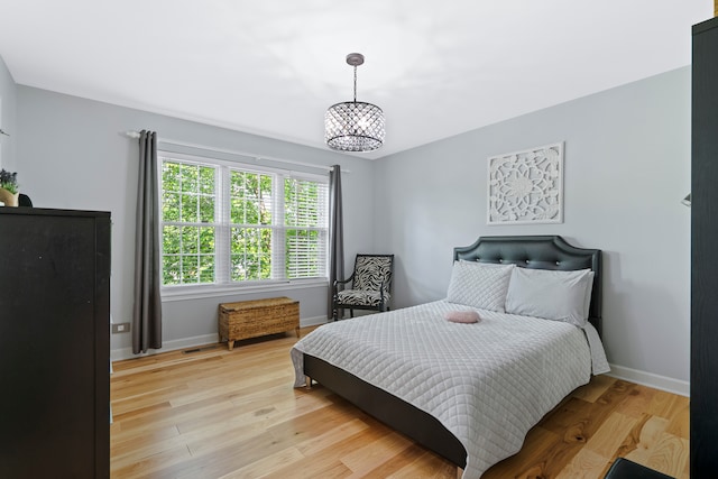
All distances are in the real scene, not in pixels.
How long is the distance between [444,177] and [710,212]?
3.61 metres

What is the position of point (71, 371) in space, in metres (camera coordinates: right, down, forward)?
(-1.02, 0.47, 1.20)

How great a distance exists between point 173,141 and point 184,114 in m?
0.31

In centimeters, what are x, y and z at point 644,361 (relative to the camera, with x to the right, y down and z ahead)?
(233, 100, 276)

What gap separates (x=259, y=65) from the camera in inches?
101

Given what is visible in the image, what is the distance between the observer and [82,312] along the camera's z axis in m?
1.22

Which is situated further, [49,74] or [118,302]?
[118,302]

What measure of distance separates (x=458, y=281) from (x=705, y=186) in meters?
2.87

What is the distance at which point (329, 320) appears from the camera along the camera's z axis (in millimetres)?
4777

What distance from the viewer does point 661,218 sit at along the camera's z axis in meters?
2.67

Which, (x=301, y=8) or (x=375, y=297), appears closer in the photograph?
(x=301, y=8)

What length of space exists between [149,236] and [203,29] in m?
2.10

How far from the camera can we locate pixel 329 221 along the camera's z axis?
475cm

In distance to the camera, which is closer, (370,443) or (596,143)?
(370,443)

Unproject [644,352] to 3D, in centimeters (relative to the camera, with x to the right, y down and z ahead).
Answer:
(233, 92, 276)

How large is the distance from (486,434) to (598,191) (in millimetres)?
2460

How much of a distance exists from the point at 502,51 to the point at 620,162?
1.50m

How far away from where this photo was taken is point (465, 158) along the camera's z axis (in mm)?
4027

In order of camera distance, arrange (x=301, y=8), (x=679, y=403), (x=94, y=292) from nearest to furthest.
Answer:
(x=94, y=292)
(x=301, y=8)
(x=679, y=403)

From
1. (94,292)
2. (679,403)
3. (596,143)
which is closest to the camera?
(94,292)

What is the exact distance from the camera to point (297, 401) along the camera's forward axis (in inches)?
98.3

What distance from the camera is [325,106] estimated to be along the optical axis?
3299 mm

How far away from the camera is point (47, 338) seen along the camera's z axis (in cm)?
117
